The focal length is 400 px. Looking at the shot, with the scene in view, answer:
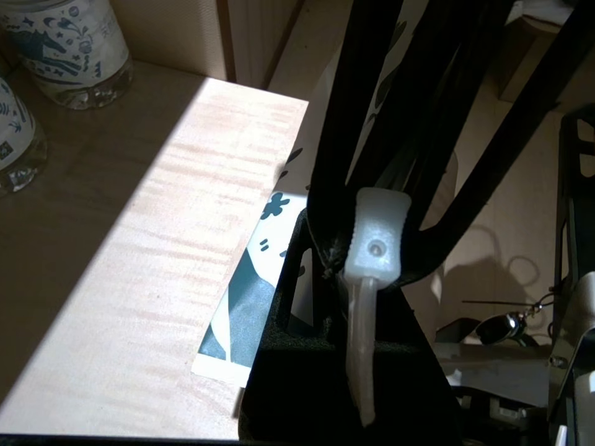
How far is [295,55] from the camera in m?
1.549

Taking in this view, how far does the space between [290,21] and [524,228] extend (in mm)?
1138

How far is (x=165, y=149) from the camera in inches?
11.22

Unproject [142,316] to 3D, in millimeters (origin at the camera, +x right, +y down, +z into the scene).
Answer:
(-87, 53, 224)

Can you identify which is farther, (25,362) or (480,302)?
(480,302)

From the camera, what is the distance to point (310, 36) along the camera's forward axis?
1.612m

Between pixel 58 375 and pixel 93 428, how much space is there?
3.5cm

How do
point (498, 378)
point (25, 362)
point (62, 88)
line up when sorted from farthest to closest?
point (498, 378) > point (62, 88) > point (25, 362)

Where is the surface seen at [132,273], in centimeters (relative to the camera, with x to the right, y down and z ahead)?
(-9.7, 3.0, 23.7)

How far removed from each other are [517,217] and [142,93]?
1.193 metres

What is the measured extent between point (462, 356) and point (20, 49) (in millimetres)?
767

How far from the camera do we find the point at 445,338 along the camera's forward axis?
2.563 feet

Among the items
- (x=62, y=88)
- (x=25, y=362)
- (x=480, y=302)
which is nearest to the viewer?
(x=25, y=362)

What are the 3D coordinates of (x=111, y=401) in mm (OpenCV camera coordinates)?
(-95, 91, 202)

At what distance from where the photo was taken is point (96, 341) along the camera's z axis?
21.6 centimetres

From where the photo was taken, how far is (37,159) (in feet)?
0.864

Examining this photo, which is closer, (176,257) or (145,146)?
(176,257)

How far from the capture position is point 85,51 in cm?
26.2

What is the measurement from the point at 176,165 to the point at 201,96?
6.8cm

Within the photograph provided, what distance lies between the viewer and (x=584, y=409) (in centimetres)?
30.5

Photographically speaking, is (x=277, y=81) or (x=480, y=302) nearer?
(x=480, y=302)

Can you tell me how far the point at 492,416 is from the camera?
0.727 m

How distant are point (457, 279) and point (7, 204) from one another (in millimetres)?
1059
